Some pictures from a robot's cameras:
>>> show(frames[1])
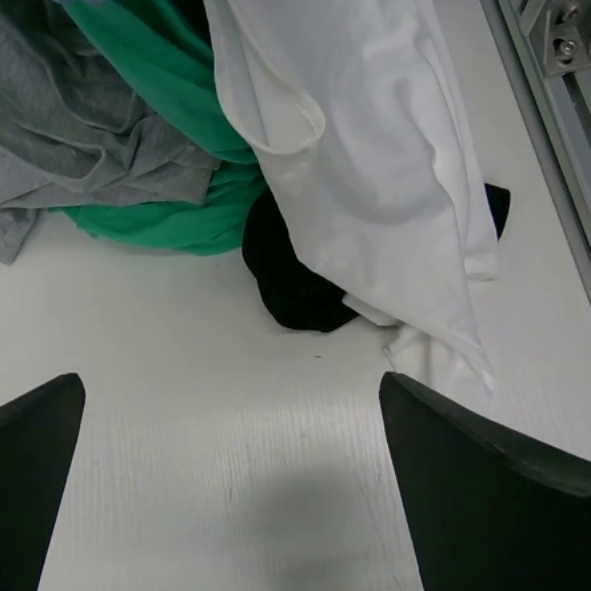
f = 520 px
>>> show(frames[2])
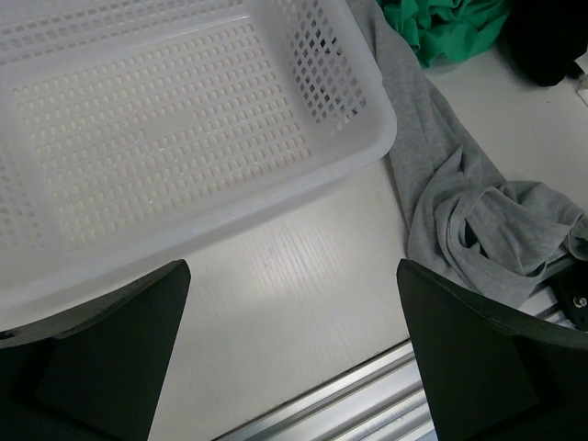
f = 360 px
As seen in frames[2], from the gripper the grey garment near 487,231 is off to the right.
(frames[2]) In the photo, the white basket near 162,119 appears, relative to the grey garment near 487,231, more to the left.
